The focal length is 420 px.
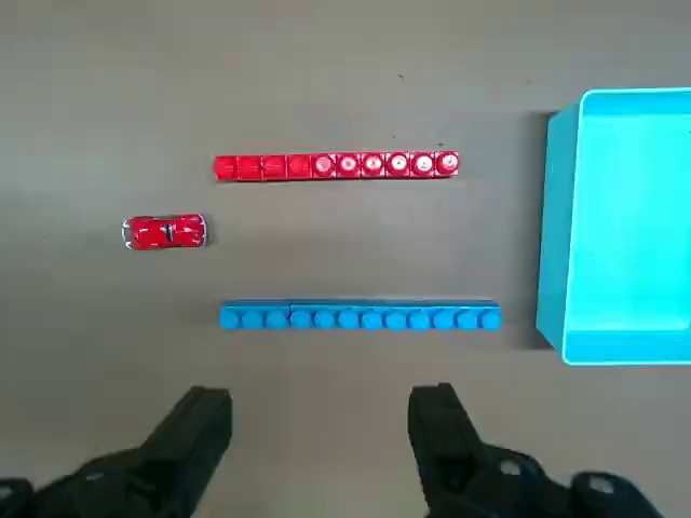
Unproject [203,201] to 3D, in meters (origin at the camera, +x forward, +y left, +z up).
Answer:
(0.580, 0.202, 0.087)

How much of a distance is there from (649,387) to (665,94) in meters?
0.414

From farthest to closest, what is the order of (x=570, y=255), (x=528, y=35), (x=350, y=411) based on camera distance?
1. (x=350, y=411)
2. (x=528, y=35)
3. (x=570, y=255)

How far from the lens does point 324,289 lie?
1.960 ft

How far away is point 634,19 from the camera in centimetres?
53.1

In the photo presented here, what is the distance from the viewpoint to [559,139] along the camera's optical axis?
0.522 metres

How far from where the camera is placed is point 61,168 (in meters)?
0.578

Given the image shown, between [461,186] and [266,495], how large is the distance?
0.560 meters

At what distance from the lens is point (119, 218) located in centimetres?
58.7

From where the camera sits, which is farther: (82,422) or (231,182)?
(82,422)

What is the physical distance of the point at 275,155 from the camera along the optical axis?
0.525m

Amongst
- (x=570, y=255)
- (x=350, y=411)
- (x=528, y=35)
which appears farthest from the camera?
(x=350, y=411)

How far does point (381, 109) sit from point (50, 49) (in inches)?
17.66

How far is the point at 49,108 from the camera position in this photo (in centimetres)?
56.5

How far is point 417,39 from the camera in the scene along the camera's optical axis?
540 millimetres

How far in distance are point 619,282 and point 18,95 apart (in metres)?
0.867

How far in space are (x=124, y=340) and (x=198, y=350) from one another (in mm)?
111

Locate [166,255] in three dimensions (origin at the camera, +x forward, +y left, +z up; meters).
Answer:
(0.594, 0.260, 0.012)

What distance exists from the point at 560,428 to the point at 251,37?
71.3 centimetres

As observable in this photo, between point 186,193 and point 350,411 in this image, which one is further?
point 350,411

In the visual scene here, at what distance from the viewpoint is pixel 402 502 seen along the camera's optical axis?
653mm

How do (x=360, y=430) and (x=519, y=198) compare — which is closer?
(x=519, y=198)

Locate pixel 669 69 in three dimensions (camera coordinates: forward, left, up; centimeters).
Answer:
(54.0, -41.8, 25.3)
